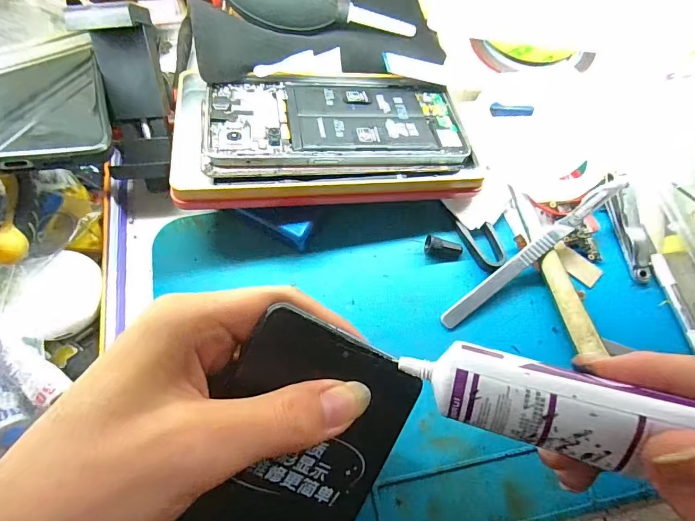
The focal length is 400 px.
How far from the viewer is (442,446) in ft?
0.668

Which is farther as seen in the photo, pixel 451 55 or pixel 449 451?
pixel 451 55

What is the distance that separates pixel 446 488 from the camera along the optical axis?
0.643 ft

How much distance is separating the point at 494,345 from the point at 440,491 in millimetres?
80

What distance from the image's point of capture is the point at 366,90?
266 mm

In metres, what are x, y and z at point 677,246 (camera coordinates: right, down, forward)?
(0.197, -0.008, 0.243)

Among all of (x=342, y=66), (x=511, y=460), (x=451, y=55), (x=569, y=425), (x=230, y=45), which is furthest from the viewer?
(x=451, y=55)

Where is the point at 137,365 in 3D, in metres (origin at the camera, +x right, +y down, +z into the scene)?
(-0.070, 0.035, 0.132)

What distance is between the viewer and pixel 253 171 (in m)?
0.221

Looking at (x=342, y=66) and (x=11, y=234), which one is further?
(x=342, y=66)

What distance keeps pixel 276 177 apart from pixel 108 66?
0.108m

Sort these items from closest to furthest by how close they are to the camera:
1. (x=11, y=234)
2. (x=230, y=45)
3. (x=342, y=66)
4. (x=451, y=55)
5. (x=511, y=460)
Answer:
(x=11, y=234), (x=511, y=460), (x=230, y=45), (x=342, y=66), (x=451, y=55)

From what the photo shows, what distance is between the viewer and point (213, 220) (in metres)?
0.246

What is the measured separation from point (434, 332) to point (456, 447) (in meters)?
0.059

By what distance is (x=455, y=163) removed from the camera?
9.79 inches

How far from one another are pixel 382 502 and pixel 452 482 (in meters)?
0.036

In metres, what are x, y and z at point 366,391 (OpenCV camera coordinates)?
(0.007, 0.052, 0.160)

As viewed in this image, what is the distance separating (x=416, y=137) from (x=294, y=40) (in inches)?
3.89

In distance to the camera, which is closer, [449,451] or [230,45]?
[449,451]

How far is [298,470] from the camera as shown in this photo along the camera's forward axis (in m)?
0.161

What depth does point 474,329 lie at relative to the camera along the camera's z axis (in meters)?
0.226

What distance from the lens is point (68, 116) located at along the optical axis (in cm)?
22.0

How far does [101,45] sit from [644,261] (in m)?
0.331
